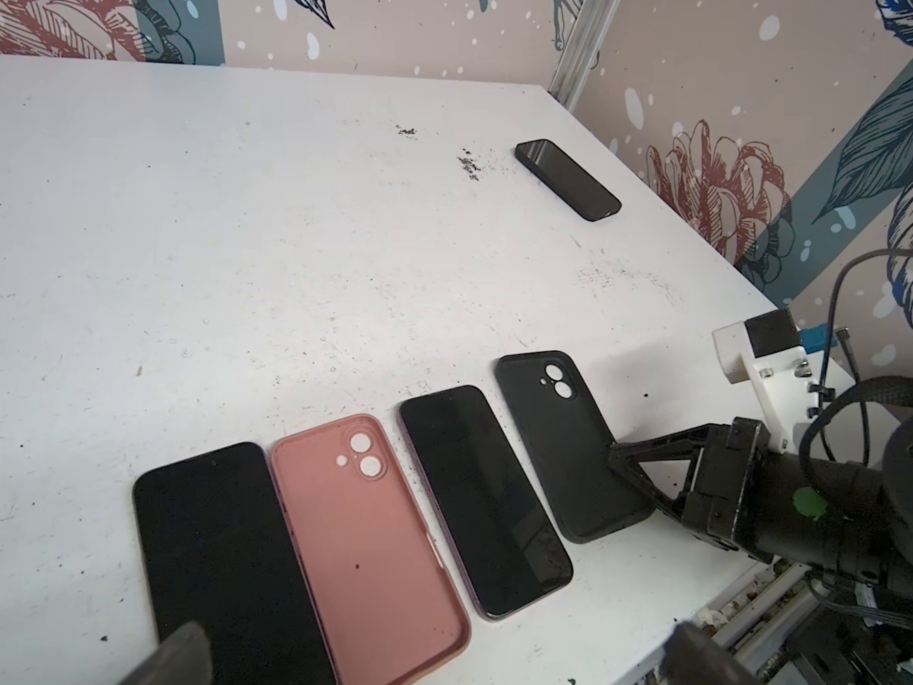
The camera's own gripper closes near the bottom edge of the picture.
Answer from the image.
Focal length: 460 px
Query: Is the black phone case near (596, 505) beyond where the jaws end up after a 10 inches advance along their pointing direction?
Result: No
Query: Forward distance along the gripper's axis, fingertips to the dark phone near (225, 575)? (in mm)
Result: 114 millimetres
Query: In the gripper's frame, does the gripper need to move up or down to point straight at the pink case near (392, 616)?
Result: Down
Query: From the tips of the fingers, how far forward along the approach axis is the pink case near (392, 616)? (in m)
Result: 0.113 metres
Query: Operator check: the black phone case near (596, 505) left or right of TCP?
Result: Right
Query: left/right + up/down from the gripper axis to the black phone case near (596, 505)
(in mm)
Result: Right 121 millimetres, down 134 millimetres
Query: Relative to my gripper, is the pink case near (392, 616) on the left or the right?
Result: Left
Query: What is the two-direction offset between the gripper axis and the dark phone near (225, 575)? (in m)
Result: Left 0.107 metres, down 0.105 metres
